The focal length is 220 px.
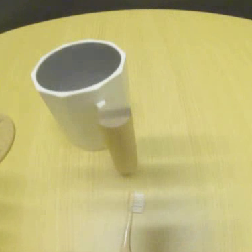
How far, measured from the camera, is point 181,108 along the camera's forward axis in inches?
10.09

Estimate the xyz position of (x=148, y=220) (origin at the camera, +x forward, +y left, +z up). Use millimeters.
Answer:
(183, -22, -99)

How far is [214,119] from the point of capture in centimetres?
24.5

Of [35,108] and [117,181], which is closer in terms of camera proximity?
[117,181]

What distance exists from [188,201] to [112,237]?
3.32 inches

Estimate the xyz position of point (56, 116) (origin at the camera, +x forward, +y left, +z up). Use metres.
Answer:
(0.187, 0.062, 0.012)

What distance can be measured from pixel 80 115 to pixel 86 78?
0.254ft

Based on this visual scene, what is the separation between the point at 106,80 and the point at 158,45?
0.221 m

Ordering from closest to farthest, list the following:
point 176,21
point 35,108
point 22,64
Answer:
point 35,108
point 22,64
point 176,21

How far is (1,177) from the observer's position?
0.730ft

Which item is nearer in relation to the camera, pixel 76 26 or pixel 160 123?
pixel 160 123

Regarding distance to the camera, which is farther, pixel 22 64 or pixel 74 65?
pixel 22 64

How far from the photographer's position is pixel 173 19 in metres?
0.390

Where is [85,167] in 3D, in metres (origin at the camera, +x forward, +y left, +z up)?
(0.222, 0.042, -0.049)

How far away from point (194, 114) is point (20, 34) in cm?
42.4

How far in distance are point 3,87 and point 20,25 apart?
1.069 ft

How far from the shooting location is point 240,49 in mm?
327

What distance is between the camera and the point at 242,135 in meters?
0.230

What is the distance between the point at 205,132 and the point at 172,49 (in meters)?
0.176

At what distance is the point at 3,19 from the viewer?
0.466m

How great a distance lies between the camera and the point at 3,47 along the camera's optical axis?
0.393 m

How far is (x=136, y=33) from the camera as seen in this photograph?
36.0 cm

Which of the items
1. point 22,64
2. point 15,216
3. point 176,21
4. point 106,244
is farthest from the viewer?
point 176,21
